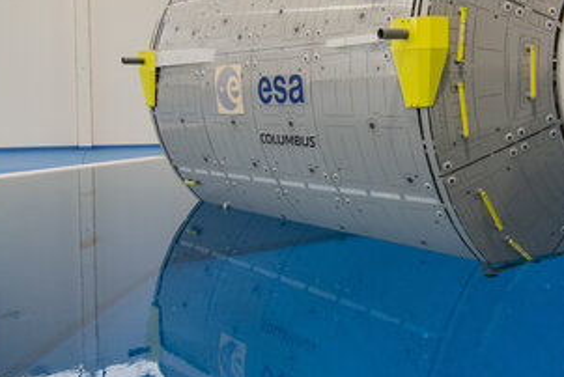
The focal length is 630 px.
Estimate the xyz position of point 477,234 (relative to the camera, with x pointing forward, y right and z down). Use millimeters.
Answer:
(3842, 1232, 295)

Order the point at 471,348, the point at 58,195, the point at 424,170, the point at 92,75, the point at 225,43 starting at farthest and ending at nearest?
the point at 92,75 → the point at 58,195 → the point at 225,43 → the point at 424,170 → the point at 471,348

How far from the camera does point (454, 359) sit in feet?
9.99

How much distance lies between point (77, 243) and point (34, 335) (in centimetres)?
209

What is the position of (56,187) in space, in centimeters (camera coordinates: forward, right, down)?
(896, -271, -6)

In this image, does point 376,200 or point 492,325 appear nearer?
point 492,325

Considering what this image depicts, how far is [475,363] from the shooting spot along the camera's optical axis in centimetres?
298

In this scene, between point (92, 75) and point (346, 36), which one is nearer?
point (346, 36)

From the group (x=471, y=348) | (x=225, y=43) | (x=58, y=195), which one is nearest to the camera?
(x=471, y=348)

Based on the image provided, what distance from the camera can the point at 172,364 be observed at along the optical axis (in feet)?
10.9

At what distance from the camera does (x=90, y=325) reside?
12.8 ft

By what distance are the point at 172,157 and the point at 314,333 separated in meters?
3.79

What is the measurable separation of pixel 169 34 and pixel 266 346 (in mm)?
3885

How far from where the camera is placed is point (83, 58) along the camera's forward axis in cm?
1436

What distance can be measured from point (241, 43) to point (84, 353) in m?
2.69

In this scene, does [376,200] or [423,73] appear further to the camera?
[376,200]

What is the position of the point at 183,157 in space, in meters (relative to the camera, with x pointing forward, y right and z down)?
(6.69, -0.91, -0.33)

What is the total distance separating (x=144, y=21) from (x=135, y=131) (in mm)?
2395

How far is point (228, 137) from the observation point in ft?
18.7

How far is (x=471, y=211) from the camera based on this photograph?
379cm

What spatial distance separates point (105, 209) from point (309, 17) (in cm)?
380

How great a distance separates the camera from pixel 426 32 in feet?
11.5

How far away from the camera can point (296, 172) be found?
4990mm
